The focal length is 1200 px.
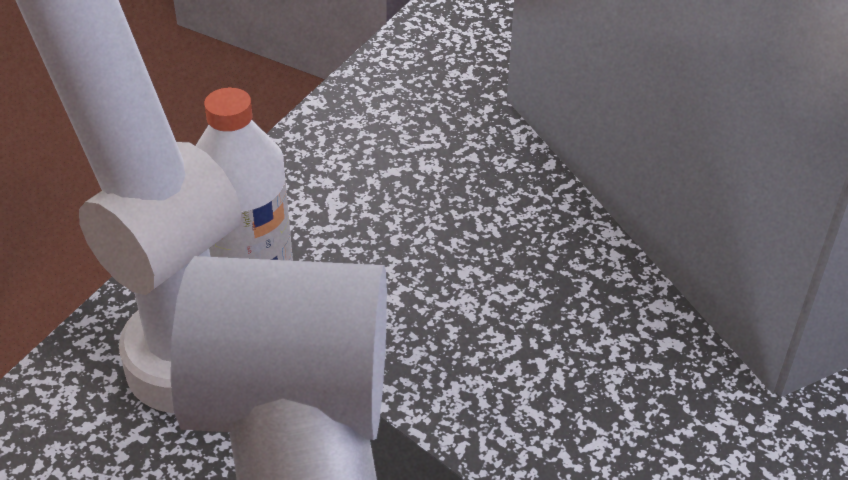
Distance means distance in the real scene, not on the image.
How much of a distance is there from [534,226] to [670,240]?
113 mm

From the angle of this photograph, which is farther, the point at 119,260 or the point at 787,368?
the point at 787,368

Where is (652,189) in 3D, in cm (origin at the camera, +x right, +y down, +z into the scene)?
(16.9, -3.7, 89.0)

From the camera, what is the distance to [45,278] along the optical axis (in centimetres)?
209.0

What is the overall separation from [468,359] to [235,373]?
497 millimetres

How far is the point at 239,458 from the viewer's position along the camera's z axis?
0.37 meters

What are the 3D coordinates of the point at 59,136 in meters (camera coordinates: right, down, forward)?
(-0.717, -0.204, 2.369)

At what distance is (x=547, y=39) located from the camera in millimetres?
964

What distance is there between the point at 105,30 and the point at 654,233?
1.445ft

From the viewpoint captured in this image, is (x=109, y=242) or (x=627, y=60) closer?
(x=109, y=242)

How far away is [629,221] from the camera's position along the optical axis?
3.071 ft

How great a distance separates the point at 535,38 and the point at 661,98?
172 millimetres

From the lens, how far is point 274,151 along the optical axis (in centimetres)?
81.6

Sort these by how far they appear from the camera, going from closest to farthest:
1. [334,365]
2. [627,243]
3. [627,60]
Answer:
[334,365] → [627,60] → [627,243]

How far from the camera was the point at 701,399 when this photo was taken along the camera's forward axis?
0.83m

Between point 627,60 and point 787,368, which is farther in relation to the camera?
point 627,60

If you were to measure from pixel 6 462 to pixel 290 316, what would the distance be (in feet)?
1.62

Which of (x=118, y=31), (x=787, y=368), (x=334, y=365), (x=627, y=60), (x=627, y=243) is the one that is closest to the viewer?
(x=334, y=365)

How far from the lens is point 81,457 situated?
0.79 m

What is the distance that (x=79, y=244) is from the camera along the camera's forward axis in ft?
7.06

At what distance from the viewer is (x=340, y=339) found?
36.3cm

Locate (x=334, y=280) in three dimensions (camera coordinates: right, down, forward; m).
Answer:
(-0.028, 0.013, 0.374)

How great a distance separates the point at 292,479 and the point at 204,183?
39.2cm
